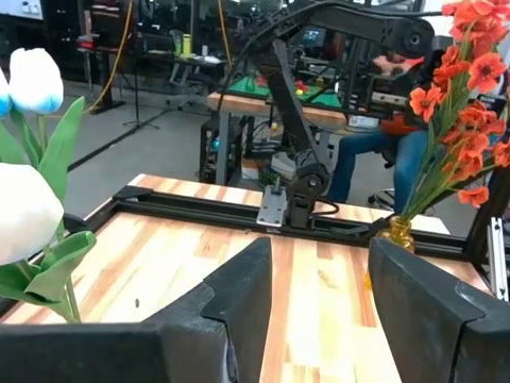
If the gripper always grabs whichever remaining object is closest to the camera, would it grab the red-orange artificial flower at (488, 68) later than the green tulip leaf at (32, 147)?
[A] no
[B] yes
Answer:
[B]
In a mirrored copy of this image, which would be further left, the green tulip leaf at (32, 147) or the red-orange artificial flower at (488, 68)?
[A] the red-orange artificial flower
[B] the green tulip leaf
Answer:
[A]
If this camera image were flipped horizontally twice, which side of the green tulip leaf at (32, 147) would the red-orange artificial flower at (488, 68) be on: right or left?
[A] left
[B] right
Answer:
[B]
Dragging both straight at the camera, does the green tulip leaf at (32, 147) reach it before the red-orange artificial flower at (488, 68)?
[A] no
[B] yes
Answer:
[B]
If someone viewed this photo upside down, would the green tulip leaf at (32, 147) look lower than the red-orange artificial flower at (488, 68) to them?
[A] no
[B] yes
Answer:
[A]
